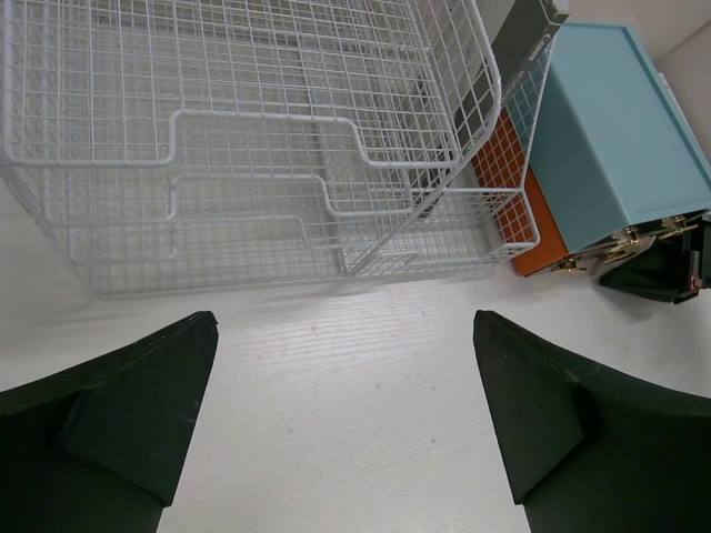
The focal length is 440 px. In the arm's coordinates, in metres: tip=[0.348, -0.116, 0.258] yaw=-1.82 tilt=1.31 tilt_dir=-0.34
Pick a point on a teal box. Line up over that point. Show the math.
Teal box: pixel (618, 160)
Spot straight below the gripper: (257, 402)
Offset right in the picture ≈ 0.293 m
Offset up in the picture ≈ 0.209 m
Picture right, in the arm's axes = (cos(yaw), sin(yaw)) = (cos(-1.82), sin(-1.82)) = (-0.247, -0.969)
Picture up, in the arm's axes = (-sin(yaw), cos(yaw)) = (0.969, -0.247)
Move = offset right · picture right + offset up · picture up = 0.293 · (-0.247, -0.969) + 0.209 · (0.969, -0.247) = (0.130, -0.336) m
Target = tip + move = (0.348, -0.116) + (0.130, -0.336) = (0.478, -0.452) m
Length of the move = √(0.130² + (-0.336)²) = 0.360 m
Lined up before moving (within 0.02 m)? 0.360 ≥ 0.02, so no
